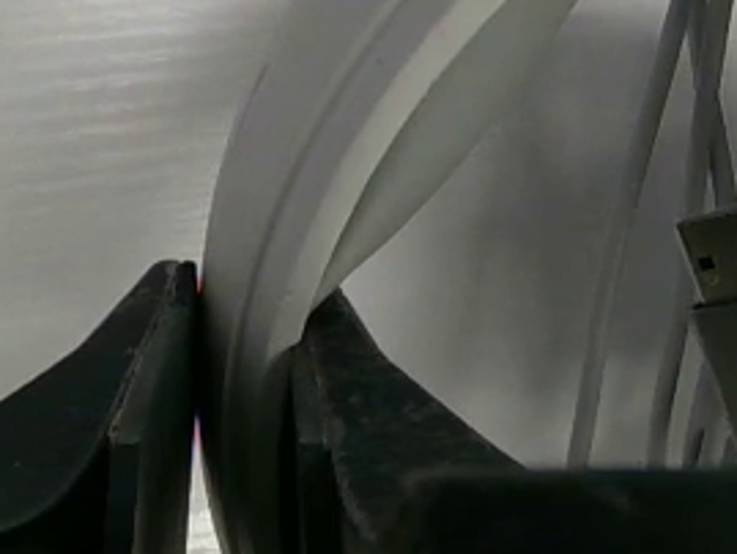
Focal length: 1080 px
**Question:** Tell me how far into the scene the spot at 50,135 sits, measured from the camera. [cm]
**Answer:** 20.7 cm

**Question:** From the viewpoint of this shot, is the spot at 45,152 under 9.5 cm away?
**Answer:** No

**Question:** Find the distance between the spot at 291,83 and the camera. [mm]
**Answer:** 120 mm

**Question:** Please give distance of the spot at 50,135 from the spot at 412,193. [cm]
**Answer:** 10.7 cm

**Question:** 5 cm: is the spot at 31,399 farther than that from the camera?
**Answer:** Yes

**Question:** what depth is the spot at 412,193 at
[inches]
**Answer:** 5.0 in

